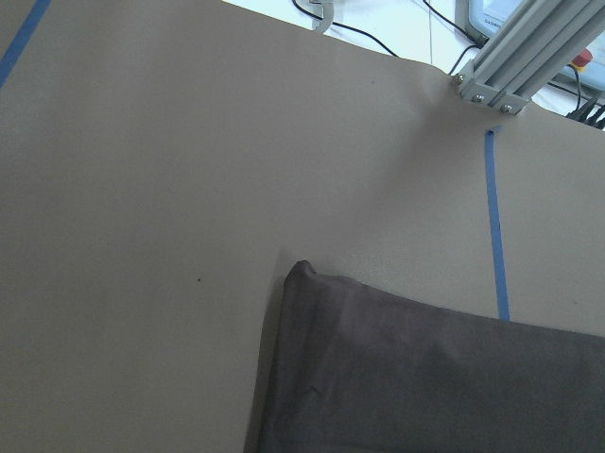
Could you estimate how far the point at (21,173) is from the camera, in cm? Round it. 28 centimeters
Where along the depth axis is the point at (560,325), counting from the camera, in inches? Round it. 14 inches
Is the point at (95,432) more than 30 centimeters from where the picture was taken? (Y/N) N
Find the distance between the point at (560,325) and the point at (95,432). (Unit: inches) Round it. 13 inches
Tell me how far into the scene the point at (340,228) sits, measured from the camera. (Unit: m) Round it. 0.33 meters
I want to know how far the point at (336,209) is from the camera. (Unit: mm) 339 millimeters
